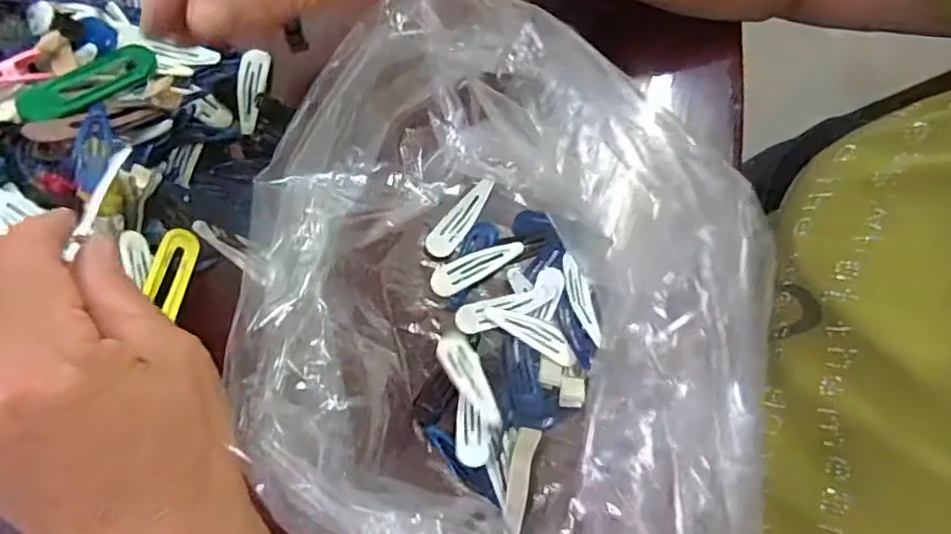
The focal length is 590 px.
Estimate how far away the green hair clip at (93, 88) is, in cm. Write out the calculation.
Endpoints: (16, 114), (155, 56)
Real span ~ 6.5 cm
Apparent span = sqrt((155 - 16)**2 + (114 - 56)**2) = 151 px
Distance = focal length * real span / apparent span = 590 * 6.5 / 151 = 25.4 cm
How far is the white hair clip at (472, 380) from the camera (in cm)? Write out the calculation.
Endpoints: (444, 334), (500, 427)
Real span ~ 4.7 cm
Apparent span = sqrt((500 - 444)**2 + (427 - 334)**2) = 109 px
Distance = focal length * real span / apparent span = 590 * 4.7 / 109 = 25.4 cm
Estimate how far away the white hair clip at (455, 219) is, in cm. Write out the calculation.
Endpoints: (493, 181), (429, 256)
Real span ~ 4.7 cm
Apparent span = sqrt((493 - 429)**2 + (256 - 181)**2) = 99 px
Distance = focal length * real span / apparent span = 590 * 4.7 / 99 = 28.0 cm
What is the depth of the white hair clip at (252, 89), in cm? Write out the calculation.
Endpoints: (257, 49), (242, 134)
Real span ~ 4.2 cm
Apparent span = sqrt((257 - 242)**2 + (134 - 49)**2) = 86 px
Distance = focal length * real span / apparent span = 590 * 4.2 / 86 = 28.8 cm
